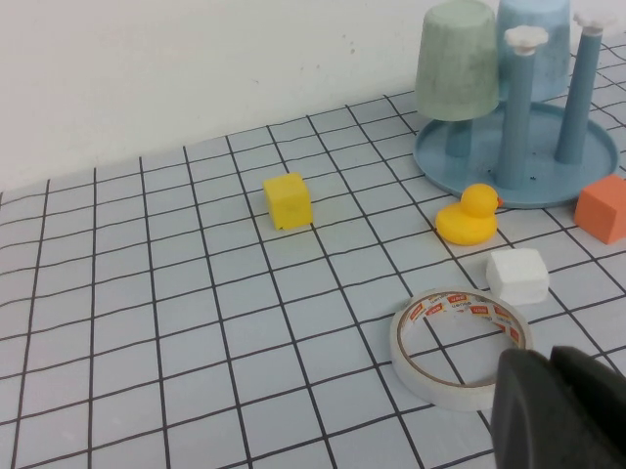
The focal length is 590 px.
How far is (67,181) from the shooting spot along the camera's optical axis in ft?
2.091

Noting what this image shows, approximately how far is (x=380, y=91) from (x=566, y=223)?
12.12 inches

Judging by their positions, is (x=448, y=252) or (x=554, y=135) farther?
(x=554, y=135)

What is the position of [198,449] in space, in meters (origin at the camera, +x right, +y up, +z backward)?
(-0.073, -0.131, -0.373)

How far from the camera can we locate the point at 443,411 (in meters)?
0.378

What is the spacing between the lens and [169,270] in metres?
0.510

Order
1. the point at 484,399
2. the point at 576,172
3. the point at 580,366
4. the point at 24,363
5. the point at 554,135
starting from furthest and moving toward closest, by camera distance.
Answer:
the point at 554,135, the point at 576,172, the point at 24,363, the point at 484,399, the point at 580,366

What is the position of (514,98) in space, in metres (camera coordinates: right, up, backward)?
(0.169, 0.121, -0.509)

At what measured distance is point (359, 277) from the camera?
48.2 cm

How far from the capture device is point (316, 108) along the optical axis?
0.713 meters

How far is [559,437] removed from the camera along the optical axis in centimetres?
8.1

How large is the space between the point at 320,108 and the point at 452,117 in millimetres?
213

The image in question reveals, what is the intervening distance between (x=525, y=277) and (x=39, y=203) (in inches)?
18.51

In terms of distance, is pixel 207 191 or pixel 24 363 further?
pixel 207 191

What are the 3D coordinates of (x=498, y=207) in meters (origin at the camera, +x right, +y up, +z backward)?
(0.165, 0.029, -0.537)

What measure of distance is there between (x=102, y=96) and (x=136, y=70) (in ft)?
0.145

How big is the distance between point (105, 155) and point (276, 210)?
0.243m

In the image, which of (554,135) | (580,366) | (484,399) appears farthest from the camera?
(554,135)

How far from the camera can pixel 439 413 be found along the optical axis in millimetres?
378

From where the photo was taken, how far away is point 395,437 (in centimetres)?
36.8

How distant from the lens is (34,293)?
1.641 feet

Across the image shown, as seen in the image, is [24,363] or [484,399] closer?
[484,399]

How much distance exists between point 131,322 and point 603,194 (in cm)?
38.5
